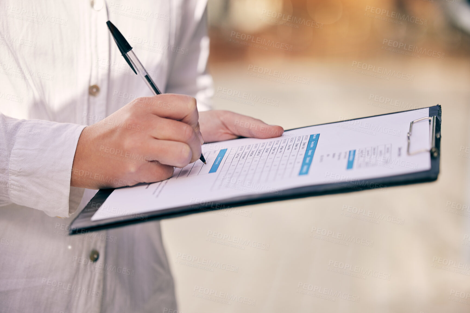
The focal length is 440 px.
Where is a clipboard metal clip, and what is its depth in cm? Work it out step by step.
Location: (431, 136)
Endpoints: (424, 151), (428, 116)
Apparent size = √((428 − 424)² + (151 − 116)²) = 35 px
Actual size ≈ 2.8 cm
Depth = focal length × actual size ÷ apparent size = 440 × 2.8 ÷ 35 = 35.2 cm
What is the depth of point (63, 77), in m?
0.463
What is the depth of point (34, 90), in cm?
43.7
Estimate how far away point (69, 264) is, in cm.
44.7
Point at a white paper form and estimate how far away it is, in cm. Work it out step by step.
Location: (284, 164)
Endpoints: (93, 216), (427, 134)
Apparent size = √((427 − 93)² + (216 − 134)²) = 344 px
Actual size ≈ 29.3 cm
Depth = focal length × actual size ÷ apparent size = 440 × 29.3 ÷ 344 = 37.5 cm
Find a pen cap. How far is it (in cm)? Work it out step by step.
Location: (119, 39)
Endpoints: (107, 21), (128, 62)
Apparent size = √((128 − 107)² + (62 − 21)²) = 46 px
Actual size ≈ 4.2 cm
Depth = focal length × actual size ÷ apparent size = 440 × 4.2 ÷ 46 = 40.2 cm
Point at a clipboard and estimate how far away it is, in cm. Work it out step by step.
Location: (286, 194)
Endpoints: (69, 231), (438, 152)
Apparent size = √((438 − 69)² + (231 − 152)²) = 377 px
Actual size ≈ 28.6 cm
Depth = focal length × actual size ÷ apparent size = 440 × 28.6 ÷ 377 = 33.4 cm
